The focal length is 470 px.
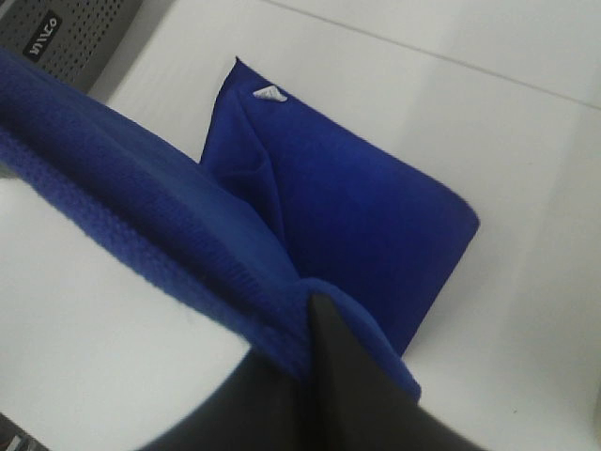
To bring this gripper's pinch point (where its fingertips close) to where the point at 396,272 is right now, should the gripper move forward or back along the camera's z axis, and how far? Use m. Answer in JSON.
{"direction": "forward", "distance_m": 0.345}

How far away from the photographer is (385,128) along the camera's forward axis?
0.529 meters

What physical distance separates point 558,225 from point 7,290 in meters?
0.604

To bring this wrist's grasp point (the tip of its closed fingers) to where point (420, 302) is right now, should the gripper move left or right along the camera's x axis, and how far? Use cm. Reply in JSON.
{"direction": "right", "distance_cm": 11.5}

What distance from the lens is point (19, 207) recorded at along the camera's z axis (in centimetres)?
59.0

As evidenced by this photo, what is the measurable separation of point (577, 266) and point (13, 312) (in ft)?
1.966

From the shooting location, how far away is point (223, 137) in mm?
552

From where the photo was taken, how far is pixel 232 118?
0.558m

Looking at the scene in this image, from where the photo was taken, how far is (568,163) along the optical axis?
0.478m

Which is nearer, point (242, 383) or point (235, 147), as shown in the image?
point (242, 383)

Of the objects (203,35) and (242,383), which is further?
(203,35)

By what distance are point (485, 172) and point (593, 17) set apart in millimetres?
222

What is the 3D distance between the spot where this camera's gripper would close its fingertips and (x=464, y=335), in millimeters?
369

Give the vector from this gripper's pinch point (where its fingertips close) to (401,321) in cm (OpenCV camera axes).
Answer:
(9.6, 7.7, 33.1)

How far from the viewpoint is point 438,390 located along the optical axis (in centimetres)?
43.4

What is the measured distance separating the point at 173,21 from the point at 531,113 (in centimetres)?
46.8

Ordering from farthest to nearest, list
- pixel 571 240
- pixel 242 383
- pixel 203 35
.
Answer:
pixel 203 35 > pixel 571 240 > pixel 242 383

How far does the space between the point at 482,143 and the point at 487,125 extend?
2.2 cm

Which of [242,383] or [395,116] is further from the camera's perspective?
[395,116]

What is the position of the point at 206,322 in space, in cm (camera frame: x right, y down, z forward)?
(-9.9, 11.9, 49.5)

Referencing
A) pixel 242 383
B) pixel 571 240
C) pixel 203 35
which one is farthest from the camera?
pixel 203 35

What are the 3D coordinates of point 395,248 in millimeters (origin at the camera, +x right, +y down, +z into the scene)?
(96, 40, 473)

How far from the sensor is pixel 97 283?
535 mm

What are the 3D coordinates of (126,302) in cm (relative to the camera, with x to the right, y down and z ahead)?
(-19.2, 10.2, 52.1)

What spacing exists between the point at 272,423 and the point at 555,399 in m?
0.437

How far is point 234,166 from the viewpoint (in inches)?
21.11

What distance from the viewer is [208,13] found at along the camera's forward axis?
63.7cm
